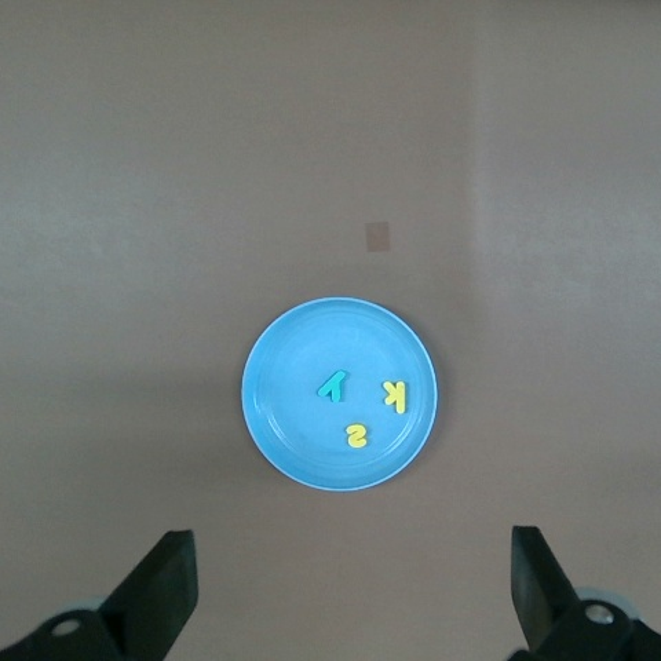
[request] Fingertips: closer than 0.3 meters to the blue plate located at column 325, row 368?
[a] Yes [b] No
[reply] b
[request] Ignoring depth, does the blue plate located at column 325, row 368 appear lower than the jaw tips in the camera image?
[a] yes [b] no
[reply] b
